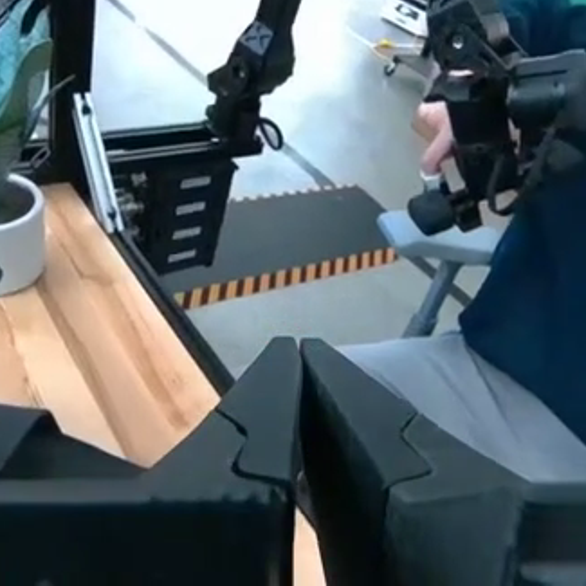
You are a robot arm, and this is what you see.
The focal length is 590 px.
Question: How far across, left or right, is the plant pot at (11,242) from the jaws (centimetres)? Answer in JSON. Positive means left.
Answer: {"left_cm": 22.0}

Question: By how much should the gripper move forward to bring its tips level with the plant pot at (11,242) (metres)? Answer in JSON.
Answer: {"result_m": 0.380}

